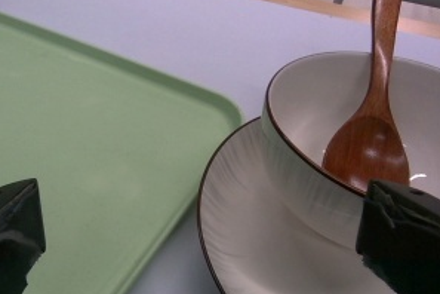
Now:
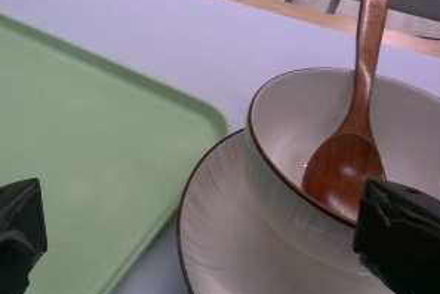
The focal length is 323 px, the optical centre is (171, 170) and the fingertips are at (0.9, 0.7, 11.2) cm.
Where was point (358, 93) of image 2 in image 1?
[376, 75]
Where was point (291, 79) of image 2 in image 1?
[307, 63]
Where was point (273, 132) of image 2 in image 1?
[291, 118]
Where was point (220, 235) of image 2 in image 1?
[239, 223]
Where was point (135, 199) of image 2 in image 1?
[152, 191]
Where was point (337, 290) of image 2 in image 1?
[360, 275]
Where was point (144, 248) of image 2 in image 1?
[164, 238]
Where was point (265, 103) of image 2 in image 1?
[282, 88]
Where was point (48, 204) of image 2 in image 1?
[63, 199]
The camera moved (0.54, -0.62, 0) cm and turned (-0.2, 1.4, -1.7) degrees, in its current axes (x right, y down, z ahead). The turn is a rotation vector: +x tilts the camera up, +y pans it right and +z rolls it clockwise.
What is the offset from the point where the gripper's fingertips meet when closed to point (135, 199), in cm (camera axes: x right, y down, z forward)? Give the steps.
Match in image 1: (152, 191)
Lens distortion: small
With the camera's turn undone = (152, 191) rotated by (0.2, -1.4, 1.7) degrees = (143, 189)
Parallax in y = 189 - 199 = -10 px
Pixels from centre = 189 - 170 = 19 px
Depth = (focal length * move down - pixels from centre * move ahead) / parallax = (323 * (-0.62) - 19 * 0) / (-10) = (-200.26 - 0) / (-10) = -200.26 / (-10) = 20.0 cm
Right of the camera = (x - centre x) * depth / focal length = (135 - 171) * 20.0 / 323 = -2.2 cm
Down from the camera = (y - centre y) * depth / focal length = (199 - 170) * 20.0 / 323 = 1.8 cm
From the fingertips = (right, down, depth) - fingertips = (-2.2, 1.8, 20.0) - (0.9, 0.7, 11.2) = (-3.1, 1.1, 8.8) cm
Between the fingers? no
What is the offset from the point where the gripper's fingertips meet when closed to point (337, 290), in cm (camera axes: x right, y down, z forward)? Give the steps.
Match in image 1: (360, 275)
Lens distortion: small
With the camera's turn undone = (360, 275) rotated by (0.2, -1.4, 1.7) degrees = (346, 278)
Parallax in y = 278 - 290 = -12 px
Pixels from centre = 278 - 170 = 108 px
Depth = (focal length * move down - pixels from centre * move ahead) / parallax = (323 * (-0.62) - 108 * 0) / (-12) = (-200.26 - 0) / (-12) = -200.26 / (-12) = 16.7 cm
Right of the camera = (x - centre x) * depth / focal length = (337 - 171) * 16.7 / 323 = 8.6 cm
Down from the camera = (y - centre y) * depth / focal length = (290 - 170) * 16.7 / 323 = 6.2 cm
From the fingertips = (right, down, depth) - fingertips = (8.6, 6.2, 16.7) - (0.9, 0.7, 11.2) = (7.7, 5.5, 5.5) cm
Between the fingers? no
